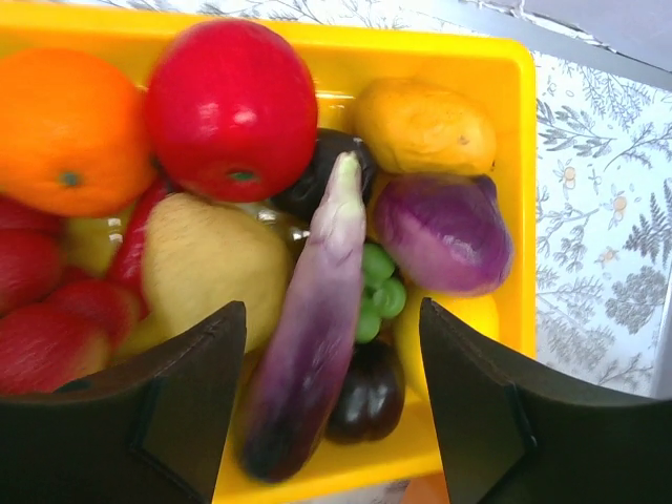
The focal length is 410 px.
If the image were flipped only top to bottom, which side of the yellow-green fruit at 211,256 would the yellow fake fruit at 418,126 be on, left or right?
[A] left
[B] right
[B]
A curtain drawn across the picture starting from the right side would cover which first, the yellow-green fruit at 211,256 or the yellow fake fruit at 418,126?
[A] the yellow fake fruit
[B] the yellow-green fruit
[A]
